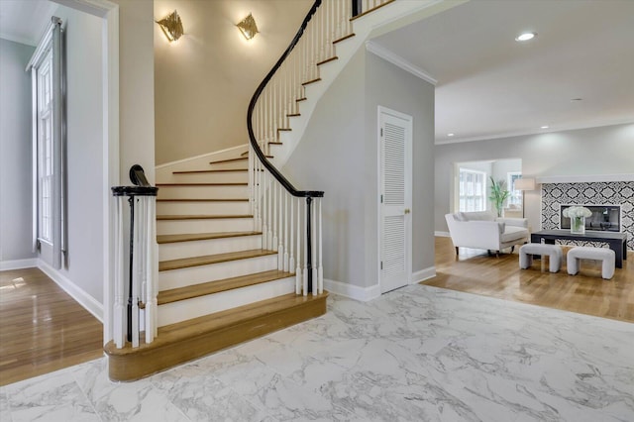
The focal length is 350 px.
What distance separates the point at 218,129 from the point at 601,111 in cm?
692

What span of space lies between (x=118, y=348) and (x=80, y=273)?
6.12ft

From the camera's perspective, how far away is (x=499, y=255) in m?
6.66

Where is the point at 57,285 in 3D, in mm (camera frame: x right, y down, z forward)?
(-3089, 892, 4156)

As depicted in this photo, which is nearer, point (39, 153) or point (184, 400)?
point (184, 400)

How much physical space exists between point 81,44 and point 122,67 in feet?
5.22

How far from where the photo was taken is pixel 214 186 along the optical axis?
412cm

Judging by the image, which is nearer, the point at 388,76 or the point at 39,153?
the point at 388,76

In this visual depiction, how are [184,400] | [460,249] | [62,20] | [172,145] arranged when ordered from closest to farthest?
[184,400], [62,20], [172,145], [460,249]

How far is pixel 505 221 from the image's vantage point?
25.8ft

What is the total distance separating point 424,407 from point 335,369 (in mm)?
587

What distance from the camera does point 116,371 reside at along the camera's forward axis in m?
2.05

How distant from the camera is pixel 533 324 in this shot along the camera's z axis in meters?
2.99

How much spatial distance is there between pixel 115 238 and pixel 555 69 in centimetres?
518

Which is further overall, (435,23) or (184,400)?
(435,23)

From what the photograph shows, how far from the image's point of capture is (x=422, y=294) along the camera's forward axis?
391 cm

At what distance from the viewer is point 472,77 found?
15.2ft

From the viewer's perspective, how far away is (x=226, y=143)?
546cm

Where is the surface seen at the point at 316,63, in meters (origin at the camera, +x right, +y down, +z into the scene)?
(-0.01, -1.74, 4.11)

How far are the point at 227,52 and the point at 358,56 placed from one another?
269cm

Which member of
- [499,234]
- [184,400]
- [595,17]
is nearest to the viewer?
[184,400]

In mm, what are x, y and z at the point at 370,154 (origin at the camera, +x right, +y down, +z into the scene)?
(569, -600, 3674)

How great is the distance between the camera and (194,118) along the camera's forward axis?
5125 mm
